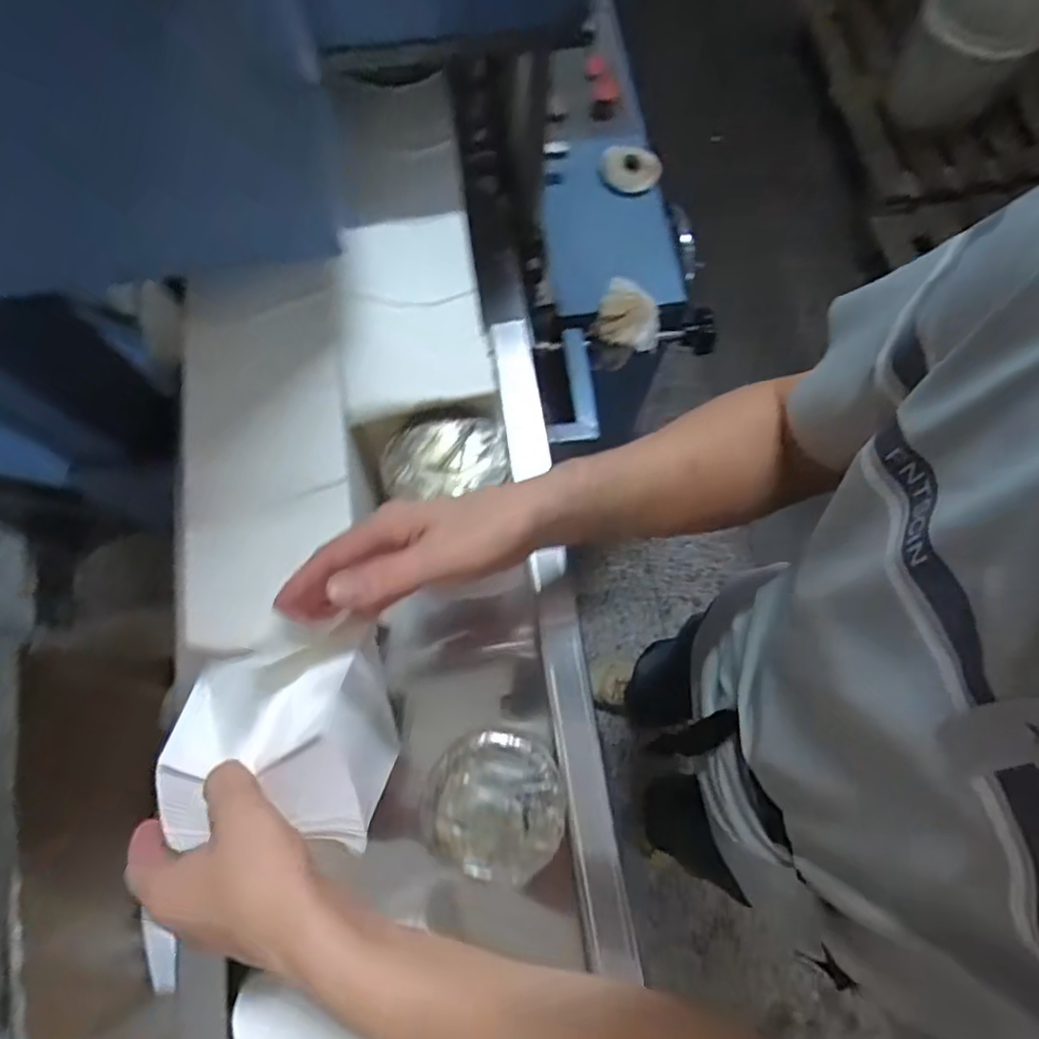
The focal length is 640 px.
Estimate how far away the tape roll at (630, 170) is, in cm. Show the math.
Opposite edges: (598, 170), (662, 170)
Real span: about 8.8 cm
Span in pixels = 662 - 598 = 64 px
Depth = focal length * real span / span in pixels = 640 * 8.8 / 64 = 88.0 cm
